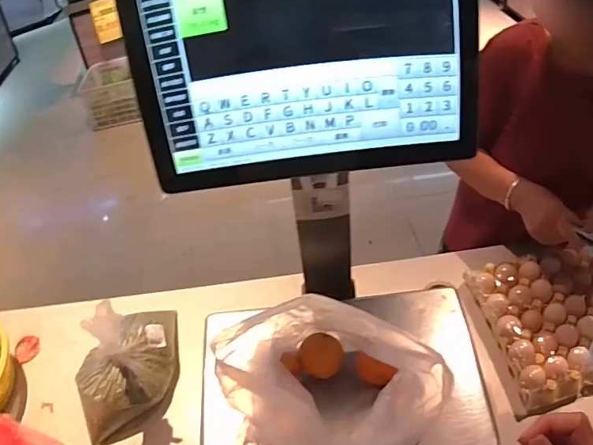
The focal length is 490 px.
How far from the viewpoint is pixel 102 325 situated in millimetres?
613

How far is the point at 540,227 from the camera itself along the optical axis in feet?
2.424

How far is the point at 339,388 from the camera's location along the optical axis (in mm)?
555

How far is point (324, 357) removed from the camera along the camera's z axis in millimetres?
562

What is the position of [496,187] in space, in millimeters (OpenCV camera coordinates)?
(354, -66, 815)

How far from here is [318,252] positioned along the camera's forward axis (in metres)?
0.659

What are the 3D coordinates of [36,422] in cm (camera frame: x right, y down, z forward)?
(-45.6, 34.4, 71.4)

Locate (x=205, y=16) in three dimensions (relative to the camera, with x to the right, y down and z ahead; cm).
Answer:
(-8.5, -19.6, 42.8)

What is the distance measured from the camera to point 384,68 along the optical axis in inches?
18.43

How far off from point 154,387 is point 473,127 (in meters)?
0.594

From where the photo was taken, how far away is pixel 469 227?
101.4 centimetres

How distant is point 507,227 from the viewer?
92.1 cm

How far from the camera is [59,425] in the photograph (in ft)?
2.340
